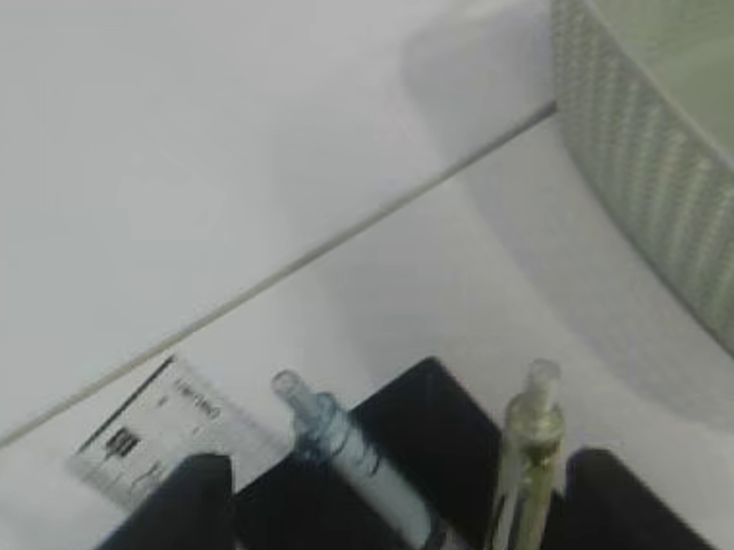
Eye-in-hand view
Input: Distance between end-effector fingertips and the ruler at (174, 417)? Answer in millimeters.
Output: 75
